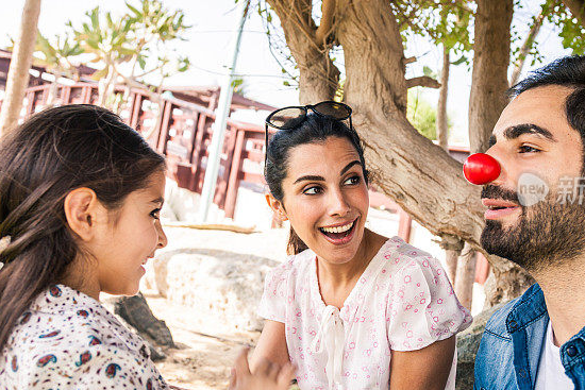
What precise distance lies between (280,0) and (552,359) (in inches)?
104

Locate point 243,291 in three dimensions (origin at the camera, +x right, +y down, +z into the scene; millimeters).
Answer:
(-573, 1134, 6921)

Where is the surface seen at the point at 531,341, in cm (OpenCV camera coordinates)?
(77, 47, 184)

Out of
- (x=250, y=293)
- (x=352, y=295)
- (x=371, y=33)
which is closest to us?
(x=352, y=295)

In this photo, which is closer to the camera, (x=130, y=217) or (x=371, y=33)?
(x=130, y=217)

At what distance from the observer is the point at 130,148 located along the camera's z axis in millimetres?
1724

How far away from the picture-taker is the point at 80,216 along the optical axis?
1616 mm

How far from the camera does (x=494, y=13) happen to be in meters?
4.00

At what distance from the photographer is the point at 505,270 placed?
11.4 feet

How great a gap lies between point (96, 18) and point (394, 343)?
17.0m

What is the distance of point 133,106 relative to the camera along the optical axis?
17.2m

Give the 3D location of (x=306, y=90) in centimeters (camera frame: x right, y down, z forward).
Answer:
(9, -67, 375)

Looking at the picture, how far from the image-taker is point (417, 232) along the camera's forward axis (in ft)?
28.1

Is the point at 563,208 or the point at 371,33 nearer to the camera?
the point at 563,208

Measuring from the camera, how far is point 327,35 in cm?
354

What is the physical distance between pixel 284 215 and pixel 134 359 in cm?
119

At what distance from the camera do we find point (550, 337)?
1.80 m

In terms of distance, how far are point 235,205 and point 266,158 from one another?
9467 millimetres

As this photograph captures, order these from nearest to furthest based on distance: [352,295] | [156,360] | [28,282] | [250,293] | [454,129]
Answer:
[28,282], [352,295], [156,360], [250,293], [454,129]

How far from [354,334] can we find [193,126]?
11.8 metres

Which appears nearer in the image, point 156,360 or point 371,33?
point 371,33

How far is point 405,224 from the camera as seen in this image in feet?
27.5

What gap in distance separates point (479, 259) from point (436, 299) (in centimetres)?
598
